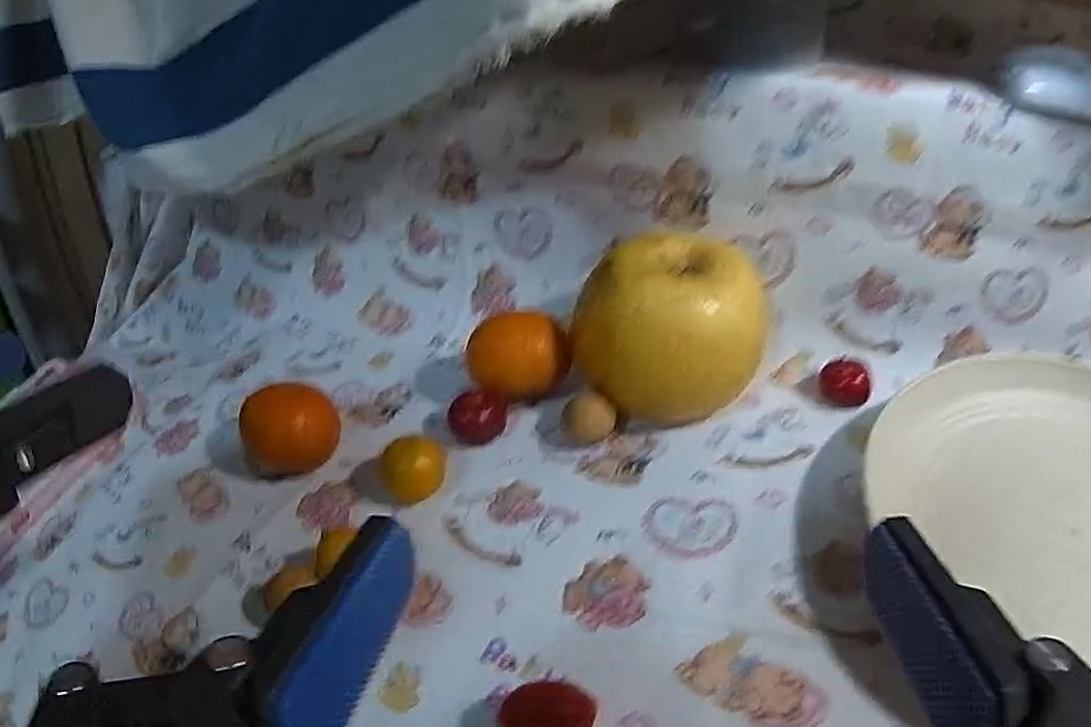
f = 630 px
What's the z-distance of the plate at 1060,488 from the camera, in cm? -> 22.3 cm
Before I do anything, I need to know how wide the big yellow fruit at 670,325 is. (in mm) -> 83 mm
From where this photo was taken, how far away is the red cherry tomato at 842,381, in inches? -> 11.3 in
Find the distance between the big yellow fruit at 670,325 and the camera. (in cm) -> 25.4 cm
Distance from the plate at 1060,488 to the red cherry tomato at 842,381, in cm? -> 11.5 cm
